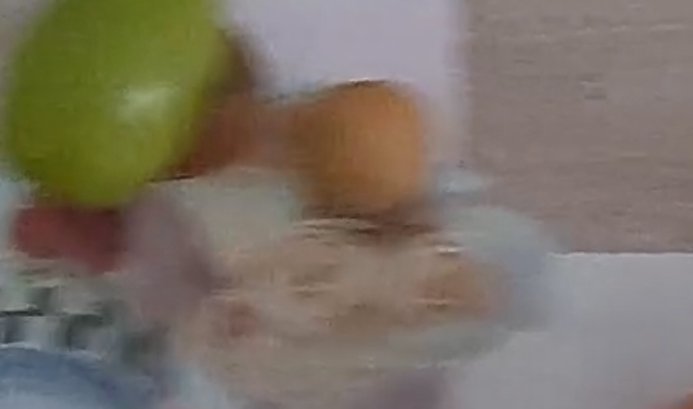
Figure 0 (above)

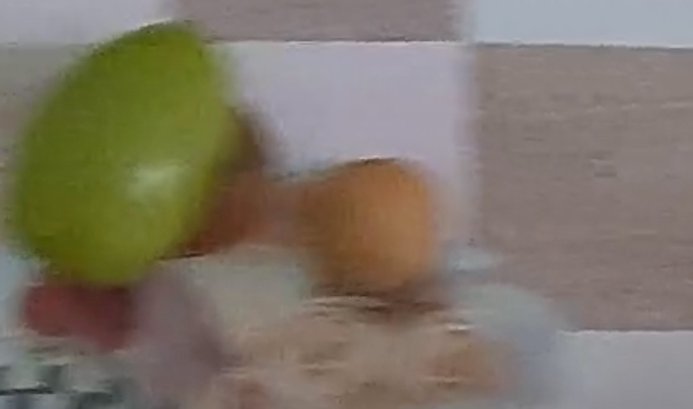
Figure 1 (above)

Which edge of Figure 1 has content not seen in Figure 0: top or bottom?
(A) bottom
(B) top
B
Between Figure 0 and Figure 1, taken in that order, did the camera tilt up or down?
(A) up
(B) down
A
